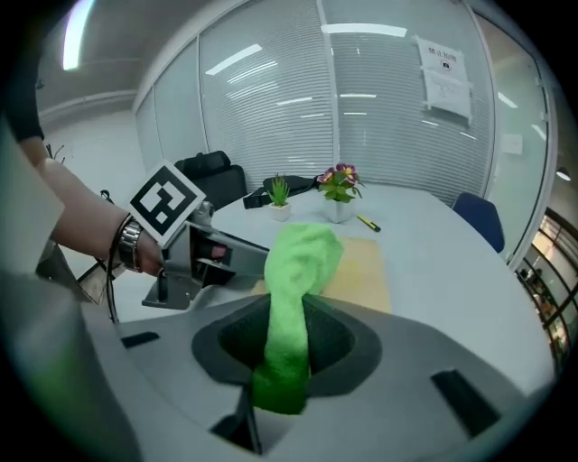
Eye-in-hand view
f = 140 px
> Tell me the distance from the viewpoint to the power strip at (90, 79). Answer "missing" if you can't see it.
missing
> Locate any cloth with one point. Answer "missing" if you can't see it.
(302, 261)
